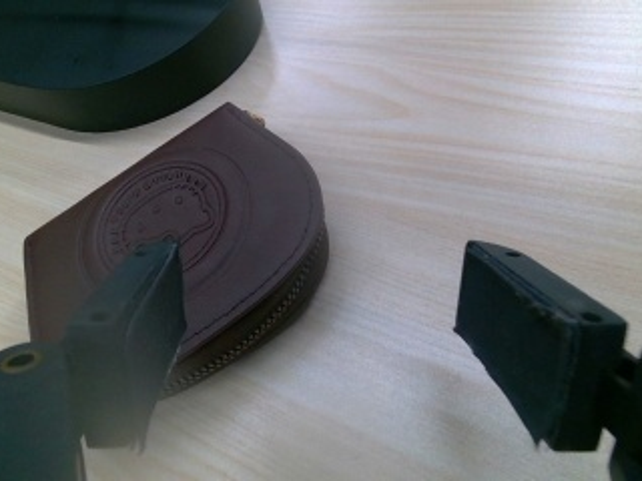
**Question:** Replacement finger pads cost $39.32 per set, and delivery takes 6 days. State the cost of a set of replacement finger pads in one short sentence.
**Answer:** A set of replacement finger pads costs $39.32.

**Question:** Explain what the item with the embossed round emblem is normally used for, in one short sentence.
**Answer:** It is normally used for holding small belongings such as coins or cards.

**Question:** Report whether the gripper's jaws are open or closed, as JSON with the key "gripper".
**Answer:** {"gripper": "open"}

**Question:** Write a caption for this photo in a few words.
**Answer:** Gripper reaching toward a brown zip pouch

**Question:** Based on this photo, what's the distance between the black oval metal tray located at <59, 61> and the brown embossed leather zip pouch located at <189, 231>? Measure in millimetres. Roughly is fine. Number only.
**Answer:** 215

